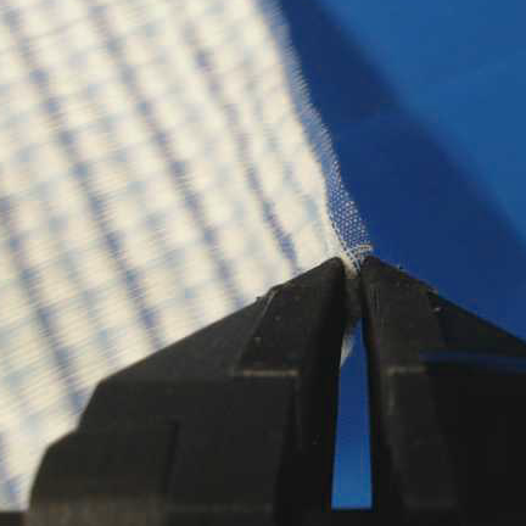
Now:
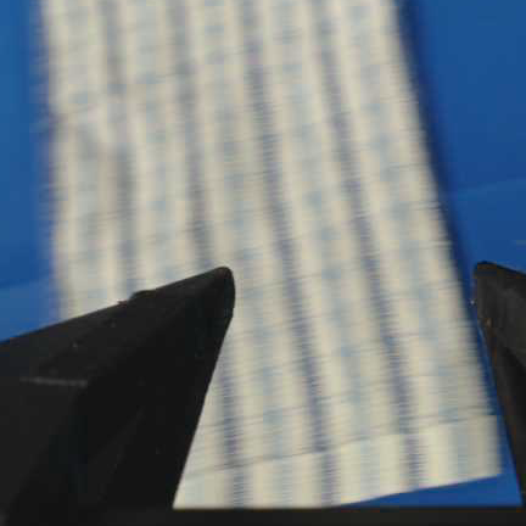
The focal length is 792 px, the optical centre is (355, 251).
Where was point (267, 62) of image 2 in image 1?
out of view
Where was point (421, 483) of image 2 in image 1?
out of view
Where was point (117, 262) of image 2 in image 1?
out of view
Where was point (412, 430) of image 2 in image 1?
out of view
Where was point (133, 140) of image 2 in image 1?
out of view
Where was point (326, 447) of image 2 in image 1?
out of view
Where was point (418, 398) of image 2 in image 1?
out of view
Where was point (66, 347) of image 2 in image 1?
on the gripper
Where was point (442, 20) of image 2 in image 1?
out of view
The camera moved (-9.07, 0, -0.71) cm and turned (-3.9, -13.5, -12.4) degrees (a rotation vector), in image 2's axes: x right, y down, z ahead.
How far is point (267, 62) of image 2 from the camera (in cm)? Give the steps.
Same point in image 1: out of view, so can't triangulate
Depth by eye ≈ 28.4 cm
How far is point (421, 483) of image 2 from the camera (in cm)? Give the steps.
Same point in image 1: out of view, so can't triangulate
Depth by eye ≈ 23.4 cm
